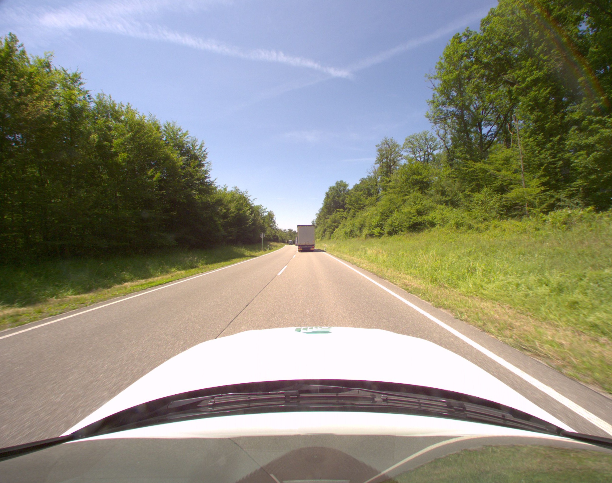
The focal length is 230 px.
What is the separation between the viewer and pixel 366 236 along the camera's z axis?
119ft

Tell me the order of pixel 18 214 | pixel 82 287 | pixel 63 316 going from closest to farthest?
pixel 63 316 → pixel 82 287 → pixel 18 214

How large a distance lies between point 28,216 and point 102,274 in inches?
189

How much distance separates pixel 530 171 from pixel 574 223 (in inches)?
390

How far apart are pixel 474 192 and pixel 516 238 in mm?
12018

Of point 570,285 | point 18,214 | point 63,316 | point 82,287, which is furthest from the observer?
point 18,214

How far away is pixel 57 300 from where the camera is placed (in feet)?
21.9

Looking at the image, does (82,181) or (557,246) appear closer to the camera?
(557,246)

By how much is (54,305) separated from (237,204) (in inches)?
1473

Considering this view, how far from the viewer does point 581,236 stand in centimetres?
830

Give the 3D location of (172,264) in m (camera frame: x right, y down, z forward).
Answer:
(-8.58, 1.53, 14.30)

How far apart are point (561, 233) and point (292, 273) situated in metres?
11.3

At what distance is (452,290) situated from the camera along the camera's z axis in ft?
24.6

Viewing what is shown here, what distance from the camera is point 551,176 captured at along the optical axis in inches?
630

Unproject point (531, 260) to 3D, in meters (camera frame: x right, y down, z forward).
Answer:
(7.47, 0.70, 7.74)

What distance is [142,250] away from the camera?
18.8 metres

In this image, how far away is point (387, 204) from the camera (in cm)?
3097

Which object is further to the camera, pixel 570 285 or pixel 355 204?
pixel 355 204

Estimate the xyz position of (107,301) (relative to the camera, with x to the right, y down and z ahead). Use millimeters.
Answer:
(-5540, 1655, 6240)

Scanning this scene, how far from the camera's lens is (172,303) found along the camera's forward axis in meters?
5.79

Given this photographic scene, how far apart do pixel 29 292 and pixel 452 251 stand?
1709 centimetres

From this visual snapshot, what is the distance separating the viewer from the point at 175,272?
13250mm
